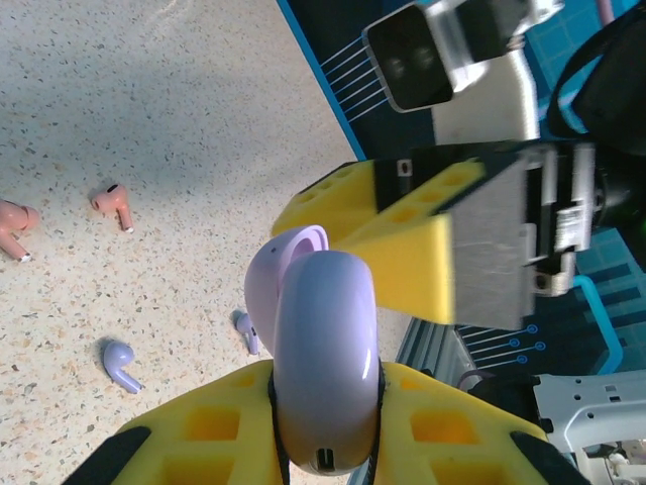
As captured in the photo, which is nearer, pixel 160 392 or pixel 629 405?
pixel 160 392

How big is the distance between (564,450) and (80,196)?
46.5 cm

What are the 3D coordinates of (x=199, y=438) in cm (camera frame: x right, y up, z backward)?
(-2.2, -3.5, -6.9)

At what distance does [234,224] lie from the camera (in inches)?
13.90

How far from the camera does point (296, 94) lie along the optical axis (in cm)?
55.8

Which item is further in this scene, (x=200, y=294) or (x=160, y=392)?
(x=200, y=294)

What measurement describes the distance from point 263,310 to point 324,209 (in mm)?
85

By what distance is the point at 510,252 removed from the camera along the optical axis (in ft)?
0.414

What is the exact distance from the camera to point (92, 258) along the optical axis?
0.237m

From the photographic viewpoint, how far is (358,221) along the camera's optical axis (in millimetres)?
186

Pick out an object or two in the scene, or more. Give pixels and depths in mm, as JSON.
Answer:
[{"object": "coral-pink earbud", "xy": [114, 205], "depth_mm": 253}, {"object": "lilac charging case", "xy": [323, 344], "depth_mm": 69}, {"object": "purple earbud", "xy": [119, 364], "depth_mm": 220}]

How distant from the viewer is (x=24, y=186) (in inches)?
8.69

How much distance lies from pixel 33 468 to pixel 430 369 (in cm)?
51.1

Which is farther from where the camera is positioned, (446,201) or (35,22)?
(35,22)

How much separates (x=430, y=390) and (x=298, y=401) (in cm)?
2.6

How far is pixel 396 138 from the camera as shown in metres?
0.690

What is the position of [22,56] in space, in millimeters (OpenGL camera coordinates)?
(-191, 118, -247)

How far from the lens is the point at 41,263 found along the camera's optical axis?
0.214m
